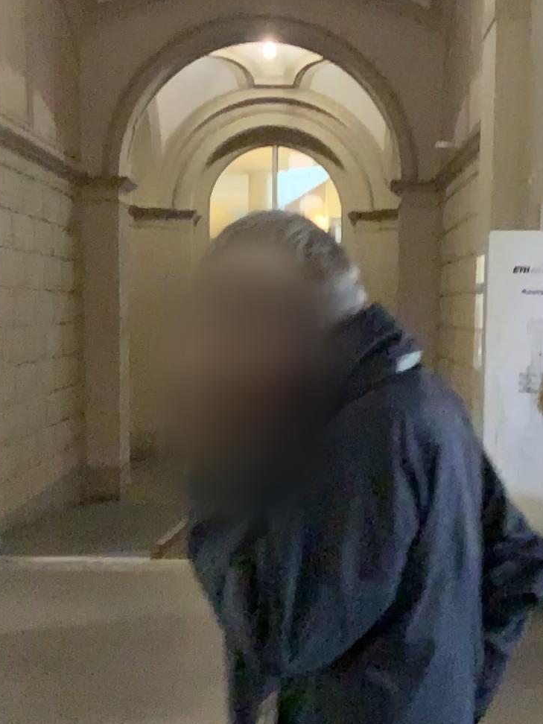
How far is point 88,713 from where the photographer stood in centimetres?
437

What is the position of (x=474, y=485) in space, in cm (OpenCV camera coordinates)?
(25, 15, 148)

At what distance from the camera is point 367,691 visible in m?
1.42

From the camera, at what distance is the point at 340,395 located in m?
1.49

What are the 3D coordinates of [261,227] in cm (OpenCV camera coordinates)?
(-1, -17, 152)

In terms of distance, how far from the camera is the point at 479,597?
1.56 meters

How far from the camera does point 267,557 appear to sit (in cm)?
136

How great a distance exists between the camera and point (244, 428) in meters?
1.49

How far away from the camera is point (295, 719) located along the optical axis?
1444 mm

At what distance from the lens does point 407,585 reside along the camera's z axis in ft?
4.61

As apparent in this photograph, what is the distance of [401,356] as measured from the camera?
5.00 feet
